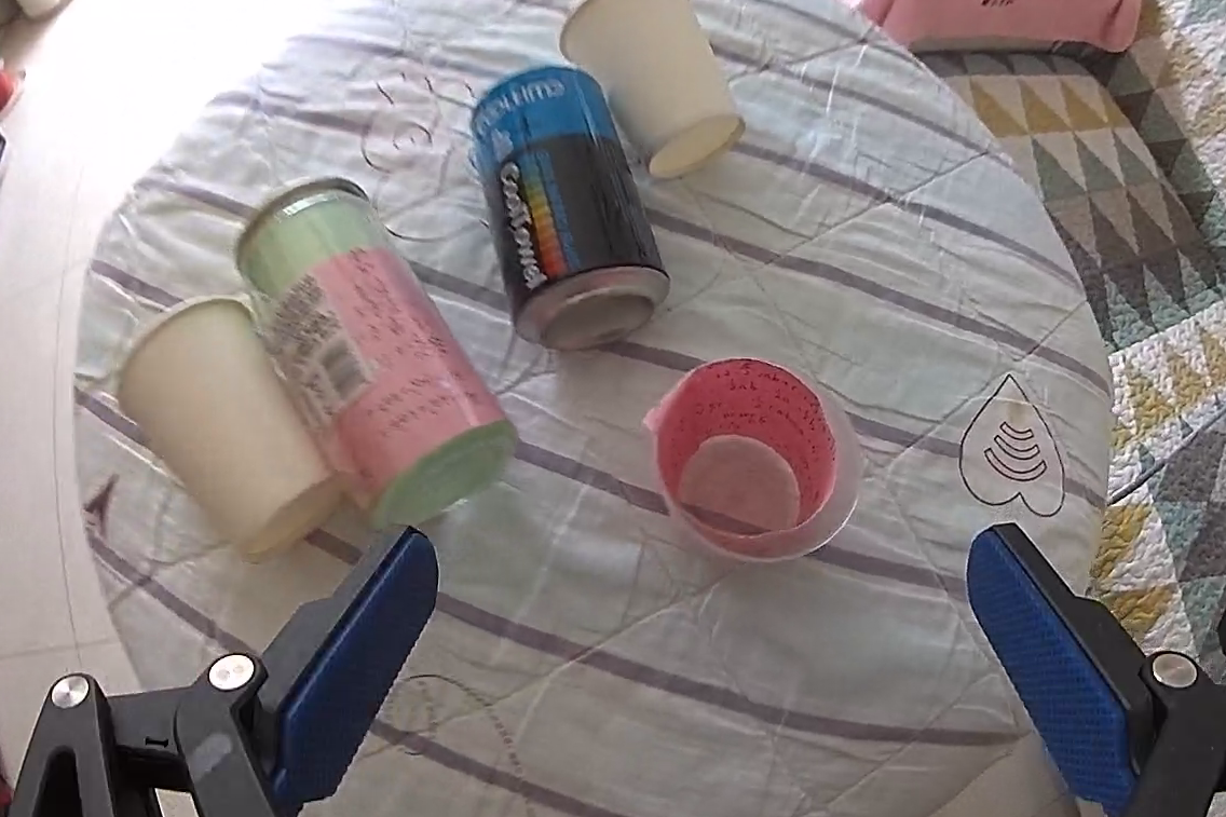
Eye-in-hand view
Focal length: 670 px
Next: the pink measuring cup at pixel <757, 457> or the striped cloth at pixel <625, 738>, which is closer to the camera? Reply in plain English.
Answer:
The nearer one is the striped cloth.
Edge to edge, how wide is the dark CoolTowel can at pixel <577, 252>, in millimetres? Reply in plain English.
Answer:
roughly 60 mm
